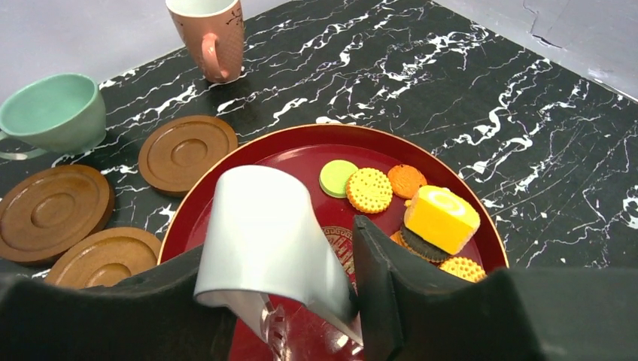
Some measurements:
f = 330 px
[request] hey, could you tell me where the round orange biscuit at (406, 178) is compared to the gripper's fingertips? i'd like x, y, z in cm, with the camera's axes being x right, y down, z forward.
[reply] (10.0, -2.3, 19.7)
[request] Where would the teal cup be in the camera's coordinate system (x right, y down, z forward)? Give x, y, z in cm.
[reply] (-29.8, -7.9, 36.2)
